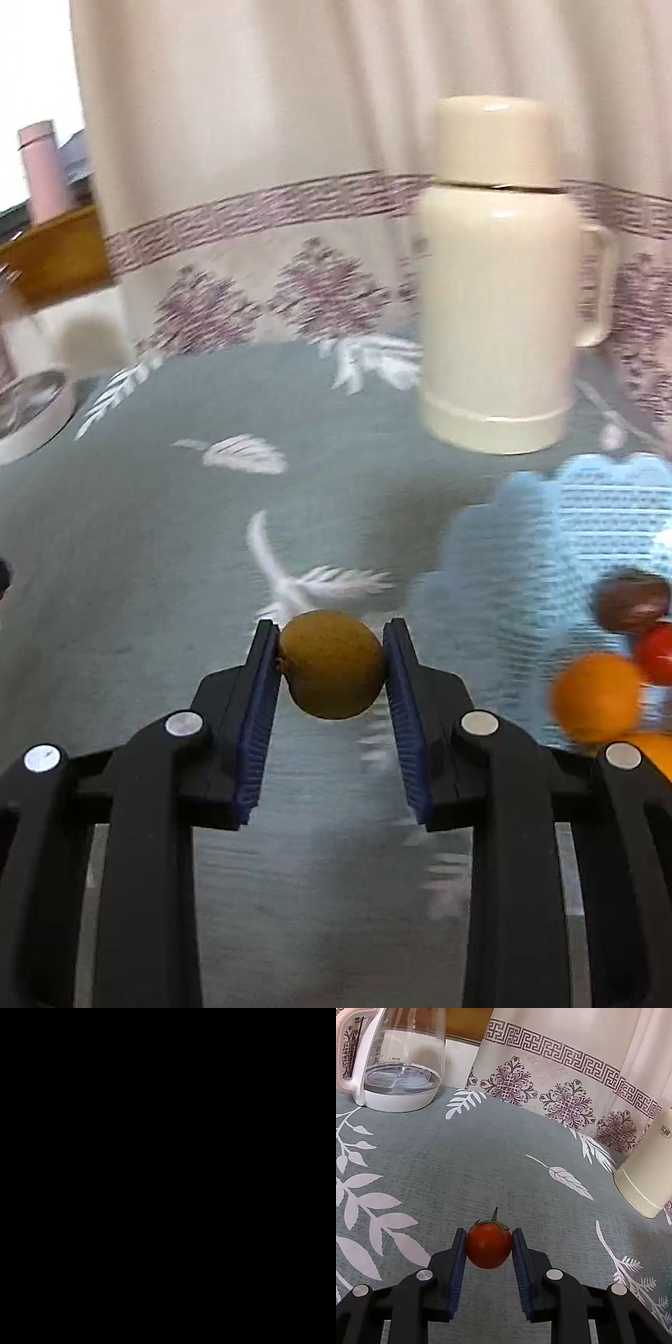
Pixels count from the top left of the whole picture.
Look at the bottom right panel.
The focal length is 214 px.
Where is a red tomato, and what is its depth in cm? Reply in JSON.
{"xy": [488, 1245], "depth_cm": 11.0}
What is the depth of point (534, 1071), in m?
0.44
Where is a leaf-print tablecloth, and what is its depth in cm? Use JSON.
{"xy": [420, 1170], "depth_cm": 21.3}
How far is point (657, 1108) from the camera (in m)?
0.42
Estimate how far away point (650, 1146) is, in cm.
28.4
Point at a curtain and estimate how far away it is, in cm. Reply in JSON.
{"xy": [577, 1024], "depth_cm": 34.7}
